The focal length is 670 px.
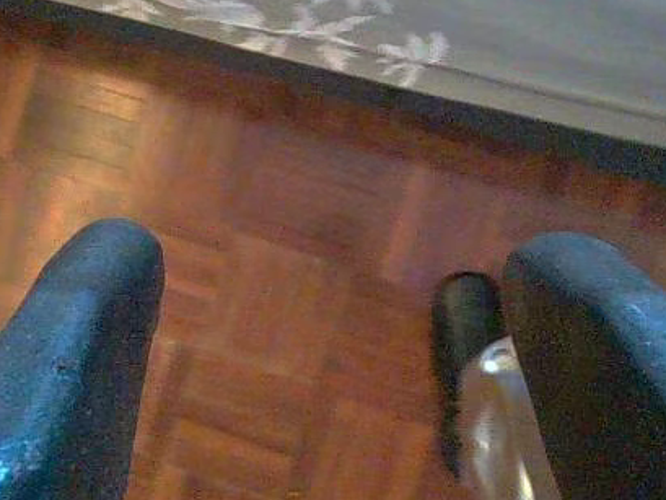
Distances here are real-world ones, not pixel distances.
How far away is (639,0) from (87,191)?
54.3cm

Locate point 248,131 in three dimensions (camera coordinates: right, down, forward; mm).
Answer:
(-87, -120, 655)

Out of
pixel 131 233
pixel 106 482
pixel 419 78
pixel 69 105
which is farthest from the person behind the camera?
pixel 69 105

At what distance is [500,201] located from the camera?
26.15 inches

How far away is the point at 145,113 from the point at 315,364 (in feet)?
1.020

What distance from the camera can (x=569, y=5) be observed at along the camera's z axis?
0.299 metres

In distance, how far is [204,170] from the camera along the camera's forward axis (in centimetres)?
65.9

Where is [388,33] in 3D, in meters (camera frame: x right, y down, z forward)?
(0.032, -0.126, 0.379)

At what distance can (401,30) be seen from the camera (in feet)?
1.214

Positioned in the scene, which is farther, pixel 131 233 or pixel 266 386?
pixel 266 386

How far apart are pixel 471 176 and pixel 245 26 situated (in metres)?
0.319

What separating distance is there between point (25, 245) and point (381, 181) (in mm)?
377

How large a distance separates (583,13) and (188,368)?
1.685 ft

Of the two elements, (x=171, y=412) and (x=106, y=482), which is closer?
(x=106, y=482)

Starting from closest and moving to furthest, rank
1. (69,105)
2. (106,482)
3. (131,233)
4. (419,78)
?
1. (106,482)
2. (131,233)
3. (419,78)
4. (69,105)

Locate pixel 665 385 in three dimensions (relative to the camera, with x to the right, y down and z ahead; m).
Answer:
(0.033, 0.013, 0.068)

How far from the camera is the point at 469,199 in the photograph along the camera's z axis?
66.3cm

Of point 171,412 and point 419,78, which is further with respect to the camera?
point 171,412

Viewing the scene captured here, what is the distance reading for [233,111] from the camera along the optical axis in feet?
2.147

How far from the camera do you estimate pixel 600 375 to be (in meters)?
0.078

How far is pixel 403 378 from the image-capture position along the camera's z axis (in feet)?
2.225

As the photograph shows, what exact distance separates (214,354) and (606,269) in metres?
0.619

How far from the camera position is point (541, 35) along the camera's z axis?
33.3cm
